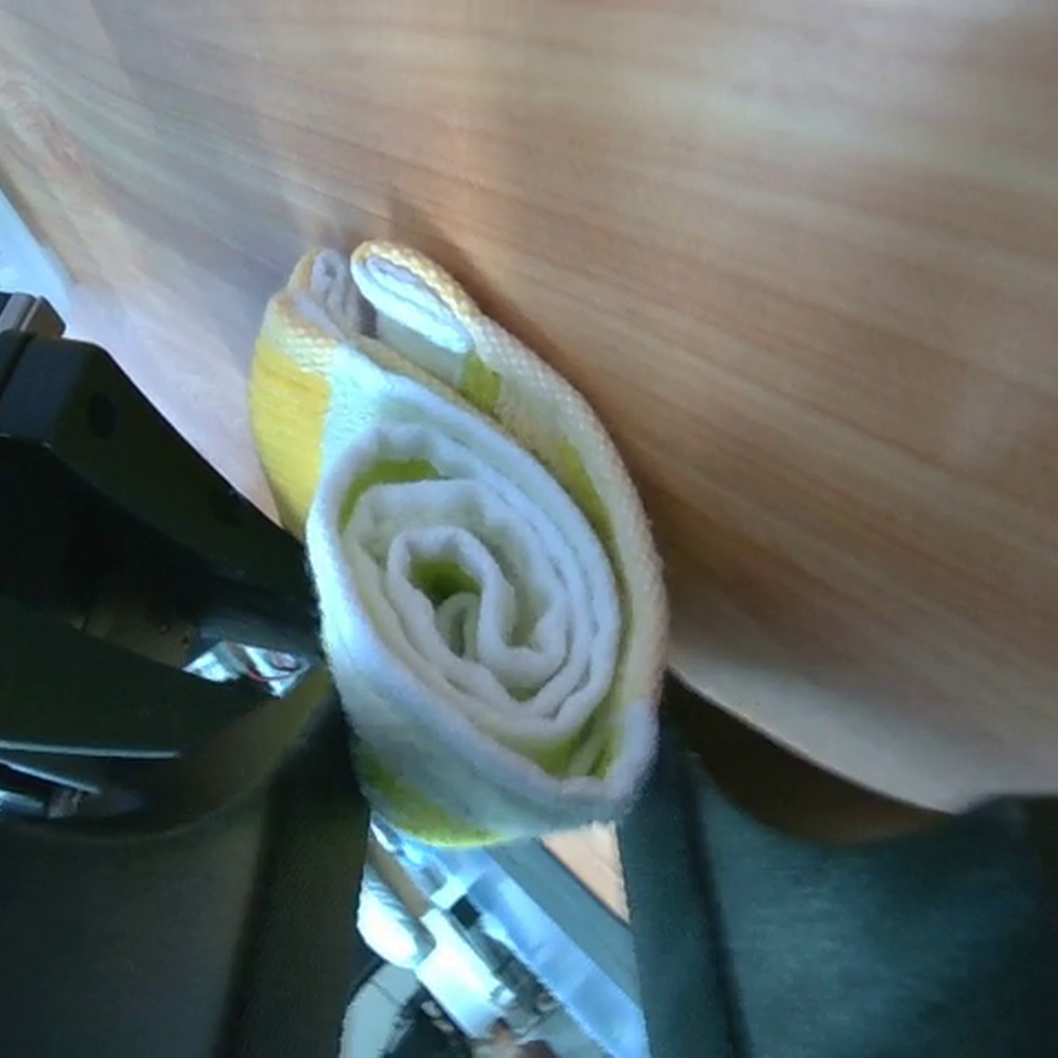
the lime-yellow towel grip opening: 4 cm
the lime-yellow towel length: 8 cm
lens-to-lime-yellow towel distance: 11 cm
